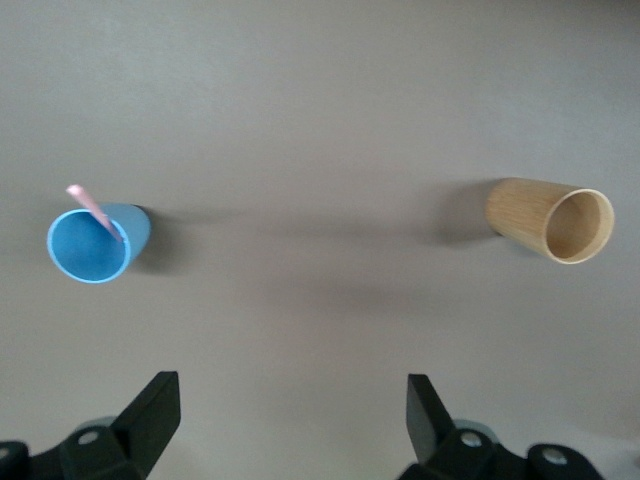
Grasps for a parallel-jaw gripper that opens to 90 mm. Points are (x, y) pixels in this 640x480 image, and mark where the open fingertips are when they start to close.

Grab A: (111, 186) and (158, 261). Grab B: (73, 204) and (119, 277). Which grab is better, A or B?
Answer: B

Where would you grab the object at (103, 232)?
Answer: [[72, 205], [126, 274]]

